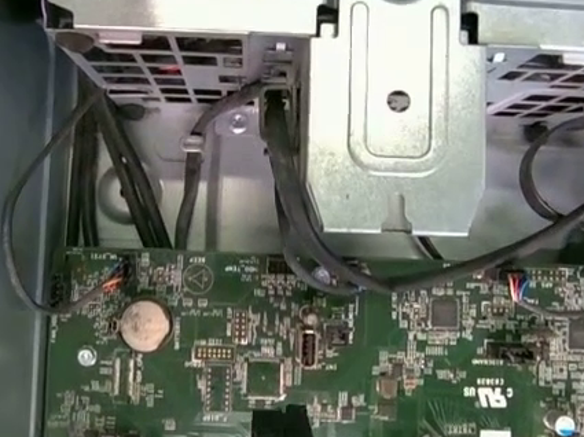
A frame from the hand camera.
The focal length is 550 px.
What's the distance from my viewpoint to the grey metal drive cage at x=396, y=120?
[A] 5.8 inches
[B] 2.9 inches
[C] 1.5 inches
A
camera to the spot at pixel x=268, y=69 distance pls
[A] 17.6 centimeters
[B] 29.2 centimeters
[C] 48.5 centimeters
A
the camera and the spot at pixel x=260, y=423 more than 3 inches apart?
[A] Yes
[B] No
A
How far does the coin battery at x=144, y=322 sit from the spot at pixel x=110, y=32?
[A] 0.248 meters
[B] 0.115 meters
B
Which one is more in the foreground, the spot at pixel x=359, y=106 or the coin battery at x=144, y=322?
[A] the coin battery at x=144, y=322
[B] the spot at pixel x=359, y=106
B
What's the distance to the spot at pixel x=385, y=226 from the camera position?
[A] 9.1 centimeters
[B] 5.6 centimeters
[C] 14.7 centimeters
C
